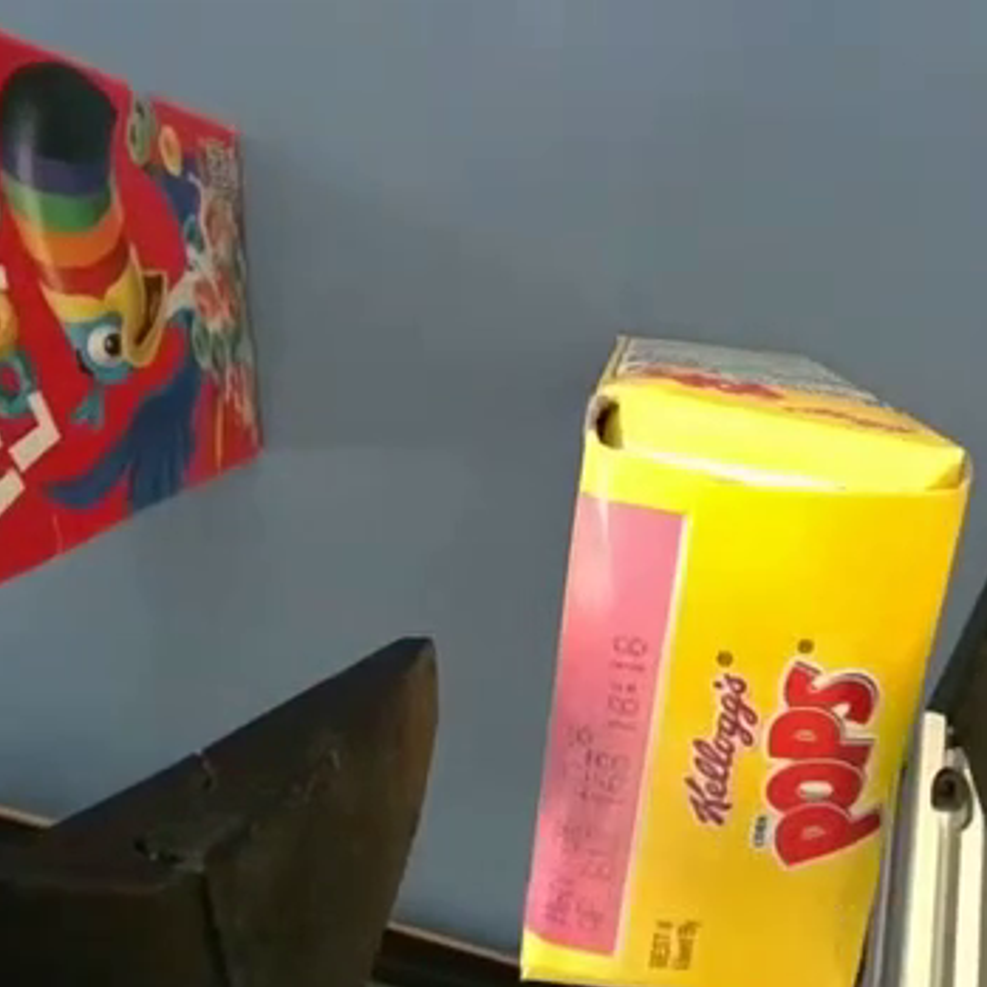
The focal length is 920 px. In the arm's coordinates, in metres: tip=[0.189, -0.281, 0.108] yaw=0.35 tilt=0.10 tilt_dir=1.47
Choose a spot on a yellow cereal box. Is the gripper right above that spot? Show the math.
Yellow cereal box: pixel (773, 493)
Where the gripper would land: (700, 678)
Error right in the picture ≈ 0.006 m
Error up in the picture ≈ 0.025 m
Picture right, in the arm's axes = (cos(yaw), sin(yaw)) = (cos(0.35), sin(0.35)) = (0.939, 0.343)
Picture up, in the arm's axes = (-sin(yaw), cos(yaw)) = (-0.343, 0.939)
Move = error right · picture right + error up · picture up = 0.006 · (0.939, 0.343) + 0.025 · (-0.343, 0.939) = (-0.003, 0.026) m
Target = tip + move = (0.189, -0.281) + (-0.003, 0.026) = (0.186, -0.255) m
Length of the move = √((-0.003)² + 0.026²) = 0.026 m
Lined up (within 0.02 m)? 0.026 ≥ 0.02, so no
